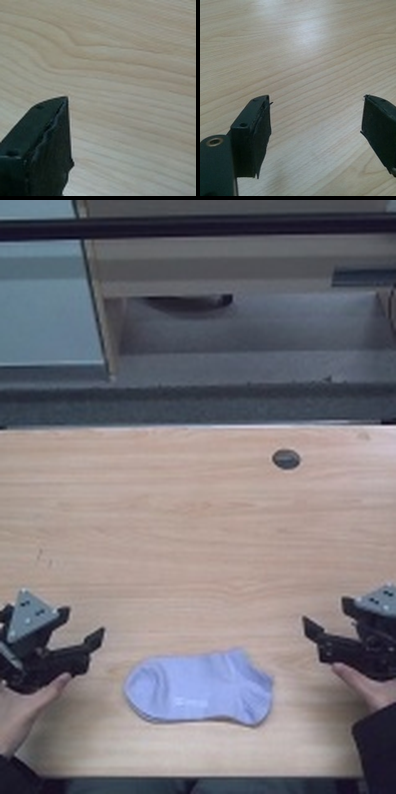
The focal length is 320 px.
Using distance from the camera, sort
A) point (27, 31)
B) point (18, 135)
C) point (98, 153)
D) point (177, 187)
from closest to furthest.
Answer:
1. point (18, 135)
2. point (177, 187)
3. point (98, 153)
4. point (27, 31)

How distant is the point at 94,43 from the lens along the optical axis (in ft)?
0.730

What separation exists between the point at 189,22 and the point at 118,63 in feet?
0.192

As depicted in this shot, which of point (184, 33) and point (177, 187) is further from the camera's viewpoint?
point (184, 33)

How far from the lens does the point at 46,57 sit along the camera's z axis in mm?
224

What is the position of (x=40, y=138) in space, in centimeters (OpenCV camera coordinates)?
(-1.3, 1.0, 7.9)

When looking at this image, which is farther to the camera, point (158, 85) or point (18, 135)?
point (158, 85)

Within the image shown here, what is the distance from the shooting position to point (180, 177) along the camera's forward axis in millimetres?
147

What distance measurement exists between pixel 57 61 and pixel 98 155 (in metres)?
0.080

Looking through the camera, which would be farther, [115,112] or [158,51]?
[158,51]

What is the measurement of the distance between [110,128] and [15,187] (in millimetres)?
107

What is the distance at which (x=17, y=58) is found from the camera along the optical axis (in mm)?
230

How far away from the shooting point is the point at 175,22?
0.716 ft

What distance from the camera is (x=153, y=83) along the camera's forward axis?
0.188 meters

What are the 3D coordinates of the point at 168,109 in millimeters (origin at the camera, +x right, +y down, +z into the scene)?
(39, 6, 174)

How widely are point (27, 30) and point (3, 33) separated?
0.75 inches

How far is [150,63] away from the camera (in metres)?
0.199

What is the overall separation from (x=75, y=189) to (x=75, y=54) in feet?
0.318

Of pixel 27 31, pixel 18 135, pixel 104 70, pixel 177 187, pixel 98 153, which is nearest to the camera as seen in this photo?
pixel 18 135

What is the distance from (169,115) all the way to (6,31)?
0.484 feet

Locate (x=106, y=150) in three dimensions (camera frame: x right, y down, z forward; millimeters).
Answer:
(5, 27, 166)

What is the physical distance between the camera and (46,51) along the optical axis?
22.9cm

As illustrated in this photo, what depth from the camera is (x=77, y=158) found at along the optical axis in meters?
0.167
